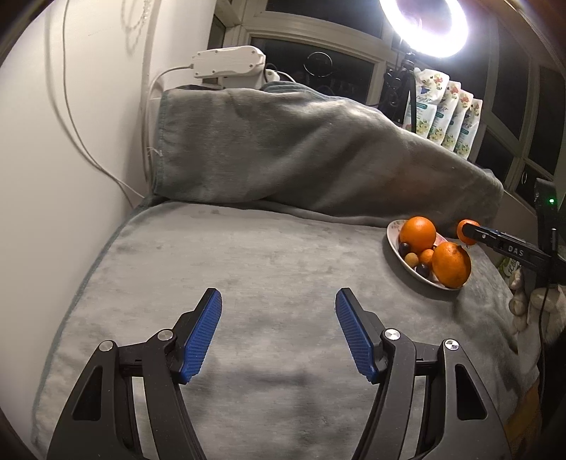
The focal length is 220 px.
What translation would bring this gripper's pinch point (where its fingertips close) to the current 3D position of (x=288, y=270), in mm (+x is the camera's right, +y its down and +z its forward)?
(13, 11, 144)

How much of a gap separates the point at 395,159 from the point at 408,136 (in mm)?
53

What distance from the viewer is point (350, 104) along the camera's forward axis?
1.002 ft

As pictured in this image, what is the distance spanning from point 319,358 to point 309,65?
1364mm

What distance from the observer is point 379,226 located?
16.10 inches

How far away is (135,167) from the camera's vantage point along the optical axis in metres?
0.31

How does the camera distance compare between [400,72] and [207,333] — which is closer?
[207,333]

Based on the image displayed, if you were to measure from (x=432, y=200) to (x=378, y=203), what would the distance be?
138mm

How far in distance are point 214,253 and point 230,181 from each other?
12.8cm

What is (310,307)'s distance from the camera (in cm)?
23.4

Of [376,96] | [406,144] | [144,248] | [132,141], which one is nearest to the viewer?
[144,248]

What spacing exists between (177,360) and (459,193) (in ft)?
1.82

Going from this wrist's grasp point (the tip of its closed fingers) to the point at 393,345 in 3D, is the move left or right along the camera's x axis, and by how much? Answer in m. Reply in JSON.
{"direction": "right", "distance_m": 0.043}

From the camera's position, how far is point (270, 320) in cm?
21.3

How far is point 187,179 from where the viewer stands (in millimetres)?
328

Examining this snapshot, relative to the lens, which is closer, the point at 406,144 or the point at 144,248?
the point at 144,248

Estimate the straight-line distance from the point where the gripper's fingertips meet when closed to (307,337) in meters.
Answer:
0.10

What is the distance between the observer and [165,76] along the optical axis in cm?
28.8

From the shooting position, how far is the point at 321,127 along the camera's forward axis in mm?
294

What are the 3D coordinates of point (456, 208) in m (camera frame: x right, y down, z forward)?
(0.418, -0.062, 0.384)

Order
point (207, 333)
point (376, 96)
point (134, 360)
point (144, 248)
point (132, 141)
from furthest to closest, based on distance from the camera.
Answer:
point (376, 96), point (132, 141), point (144, 248), point (207, 333), point (134, 360)

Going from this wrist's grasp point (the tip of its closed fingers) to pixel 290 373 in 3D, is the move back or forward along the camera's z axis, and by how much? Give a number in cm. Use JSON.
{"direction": "forward", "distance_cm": 3.6}

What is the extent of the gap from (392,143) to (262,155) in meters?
0.22

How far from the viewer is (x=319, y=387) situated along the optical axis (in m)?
0.16

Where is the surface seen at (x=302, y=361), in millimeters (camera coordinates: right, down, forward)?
(22, 119, 178)

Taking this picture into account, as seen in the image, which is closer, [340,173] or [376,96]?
[340,173]

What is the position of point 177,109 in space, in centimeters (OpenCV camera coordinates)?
(-15.9, -19.7, 27.4)
